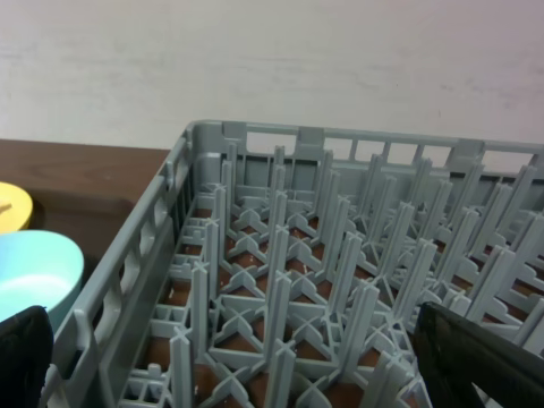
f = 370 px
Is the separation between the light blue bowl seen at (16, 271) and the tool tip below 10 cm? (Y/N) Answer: N
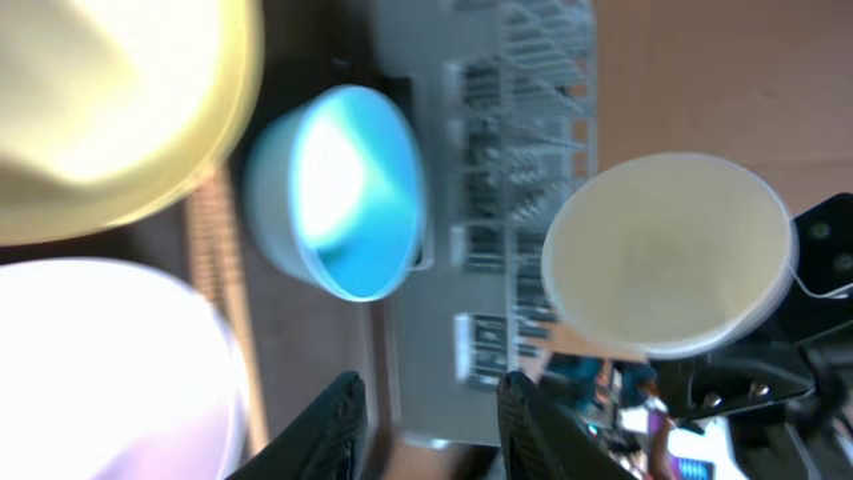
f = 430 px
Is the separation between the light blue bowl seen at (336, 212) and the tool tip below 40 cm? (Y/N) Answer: Y
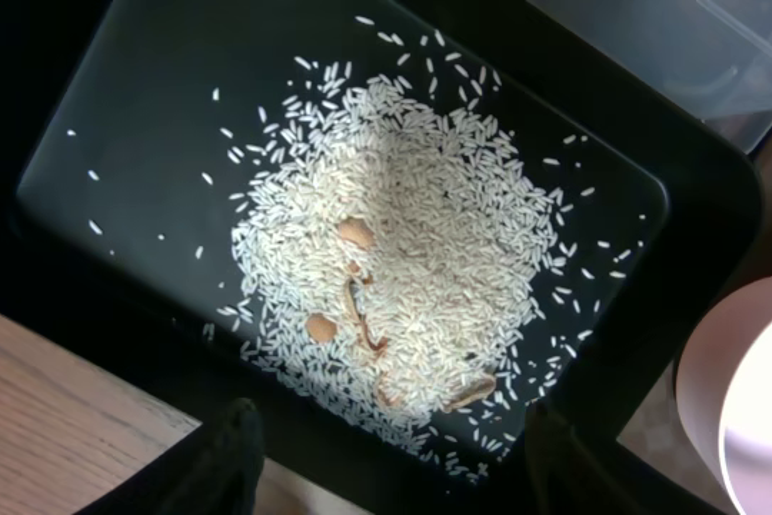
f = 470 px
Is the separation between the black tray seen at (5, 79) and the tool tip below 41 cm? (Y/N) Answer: Y
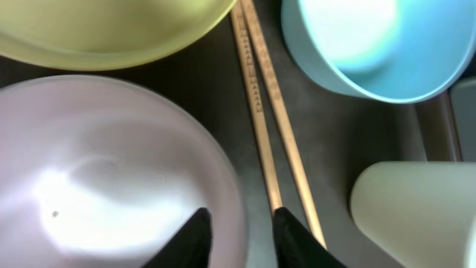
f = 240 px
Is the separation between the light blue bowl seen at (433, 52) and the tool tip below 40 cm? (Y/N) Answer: Y
